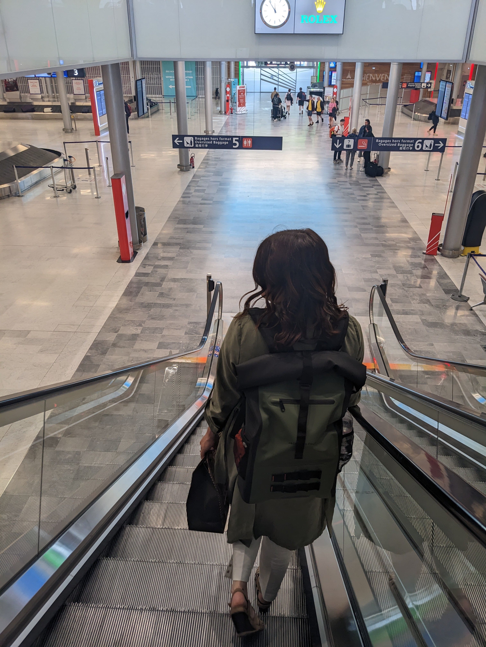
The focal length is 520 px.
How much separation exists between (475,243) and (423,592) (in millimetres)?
11673

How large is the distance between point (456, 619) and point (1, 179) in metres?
18.8

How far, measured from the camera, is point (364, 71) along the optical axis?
38875 millimetres

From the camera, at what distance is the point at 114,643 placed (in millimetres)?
2078

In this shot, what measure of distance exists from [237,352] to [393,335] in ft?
20.2

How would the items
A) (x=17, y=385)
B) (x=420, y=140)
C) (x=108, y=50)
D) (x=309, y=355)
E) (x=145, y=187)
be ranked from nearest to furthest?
1. (x=309, y=355)
2. (x=17, y=385)
3. (x=108, y=50)
4. (x=420, y=140)
5. (x=145, y=187)

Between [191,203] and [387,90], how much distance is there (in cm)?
823

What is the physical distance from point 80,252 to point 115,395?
9.37 m

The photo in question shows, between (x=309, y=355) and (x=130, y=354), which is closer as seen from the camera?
(x=309, y=355)

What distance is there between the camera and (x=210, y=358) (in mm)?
6441

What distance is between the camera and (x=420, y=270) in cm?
1159

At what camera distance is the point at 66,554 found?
2.41m

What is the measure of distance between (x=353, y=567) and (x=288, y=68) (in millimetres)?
37170

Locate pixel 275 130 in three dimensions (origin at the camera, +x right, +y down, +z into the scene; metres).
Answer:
(1.72, -10.21, 27.25)

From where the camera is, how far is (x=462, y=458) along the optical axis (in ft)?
8.39

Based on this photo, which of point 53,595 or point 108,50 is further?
point 108,50

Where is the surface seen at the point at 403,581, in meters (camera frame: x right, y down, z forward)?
(0.56, 0.90, 1.80)

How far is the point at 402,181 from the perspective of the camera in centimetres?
1870

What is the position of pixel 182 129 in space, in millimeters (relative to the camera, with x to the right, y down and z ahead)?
(-2051, -6537, 17406)

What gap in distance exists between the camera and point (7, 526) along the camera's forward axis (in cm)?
208

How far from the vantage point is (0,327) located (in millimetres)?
8914

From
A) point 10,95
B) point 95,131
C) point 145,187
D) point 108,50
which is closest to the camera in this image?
point 108,50
